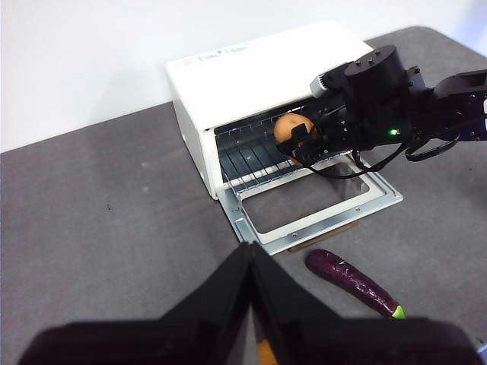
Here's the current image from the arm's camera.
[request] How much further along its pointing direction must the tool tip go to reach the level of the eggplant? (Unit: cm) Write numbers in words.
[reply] Thirty-three centimetres
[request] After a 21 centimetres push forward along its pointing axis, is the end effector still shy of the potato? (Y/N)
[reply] Y
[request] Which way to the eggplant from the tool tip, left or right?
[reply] Right
